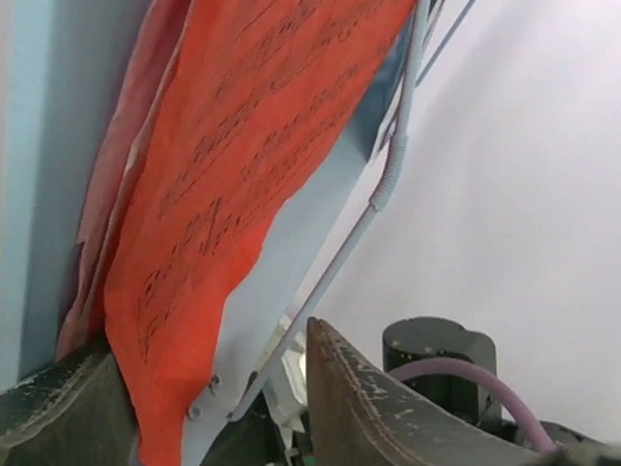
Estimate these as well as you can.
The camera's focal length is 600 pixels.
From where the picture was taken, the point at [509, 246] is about 68.9 cm away.
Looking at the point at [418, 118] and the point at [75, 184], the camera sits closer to the point at [75, 184].
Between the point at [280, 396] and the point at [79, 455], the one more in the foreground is the point at [79, 455].
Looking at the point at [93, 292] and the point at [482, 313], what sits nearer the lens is the point at [93, 292].
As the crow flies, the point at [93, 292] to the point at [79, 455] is 3.5 cm.
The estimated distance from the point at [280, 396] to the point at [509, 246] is 42.2 cm.
